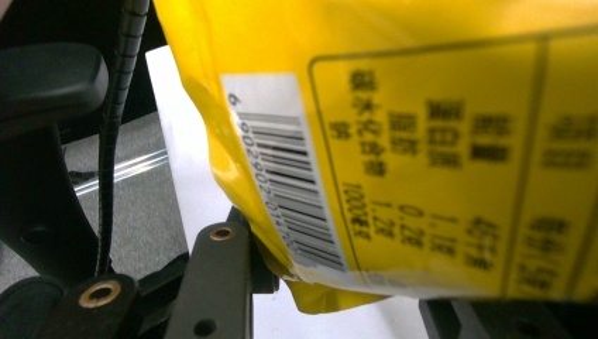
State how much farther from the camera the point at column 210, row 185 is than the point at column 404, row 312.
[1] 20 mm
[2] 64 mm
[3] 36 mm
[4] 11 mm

[2] 64 mm

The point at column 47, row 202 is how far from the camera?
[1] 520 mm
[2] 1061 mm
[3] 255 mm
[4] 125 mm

[3] 255 mm

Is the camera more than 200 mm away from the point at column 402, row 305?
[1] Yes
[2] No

[2] No

